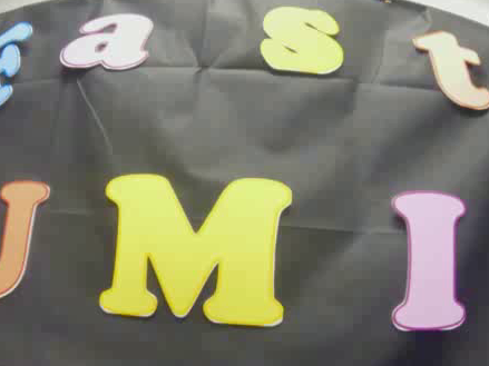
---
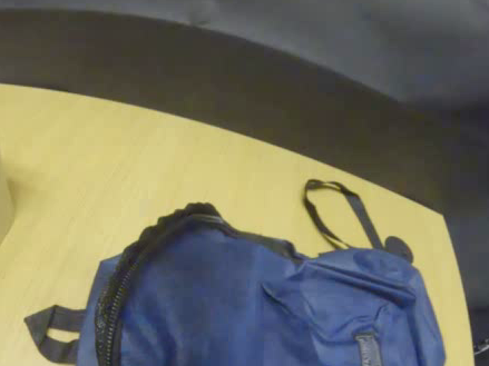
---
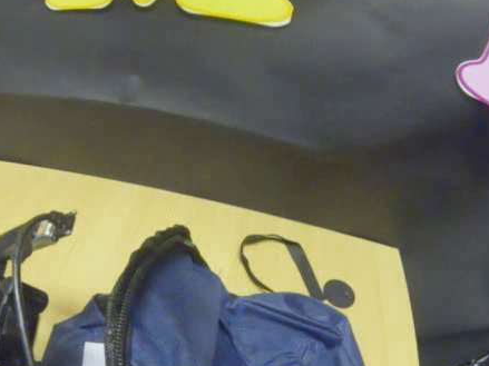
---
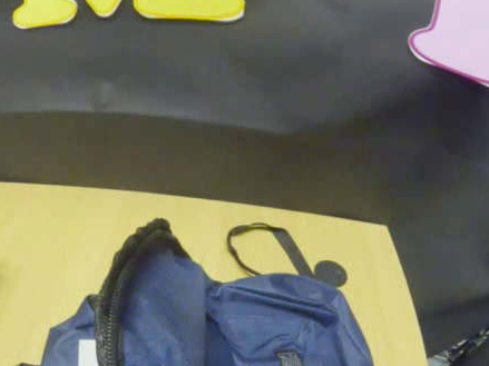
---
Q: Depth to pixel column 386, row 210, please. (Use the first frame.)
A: 0.683 m
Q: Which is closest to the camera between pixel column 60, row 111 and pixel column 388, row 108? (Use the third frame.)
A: Pixel column 388, row 108
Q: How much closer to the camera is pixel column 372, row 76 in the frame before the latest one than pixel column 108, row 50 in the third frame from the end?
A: 0.095 m
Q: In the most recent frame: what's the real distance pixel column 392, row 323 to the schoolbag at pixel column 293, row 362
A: 0.218 m
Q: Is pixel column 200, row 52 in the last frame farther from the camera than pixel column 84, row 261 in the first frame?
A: No
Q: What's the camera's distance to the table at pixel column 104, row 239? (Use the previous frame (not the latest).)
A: 0.543 m
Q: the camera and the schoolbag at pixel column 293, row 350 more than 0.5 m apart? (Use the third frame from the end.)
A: No
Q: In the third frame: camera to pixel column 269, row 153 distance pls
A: 0.573 m
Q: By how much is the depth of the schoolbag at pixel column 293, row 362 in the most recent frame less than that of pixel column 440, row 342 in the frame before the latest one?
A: 0.373 m
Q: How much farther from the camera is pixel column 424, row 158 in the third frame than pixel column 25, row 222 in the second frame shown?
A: 0.144 m
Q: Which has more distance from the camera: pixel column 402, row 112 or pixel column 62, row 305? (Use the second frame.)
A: Pixel column 402, row 112
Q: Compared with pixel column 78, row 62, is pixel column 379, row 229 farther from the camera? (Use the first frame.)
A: No
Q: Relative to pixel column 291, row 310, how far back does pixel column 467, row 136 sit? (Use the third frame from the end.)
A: 0.176 m
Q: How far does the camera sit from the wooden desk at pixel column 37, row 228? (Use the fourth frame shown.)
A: 0.567 m
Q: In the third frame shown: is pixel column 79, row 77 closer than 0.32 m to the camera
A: No
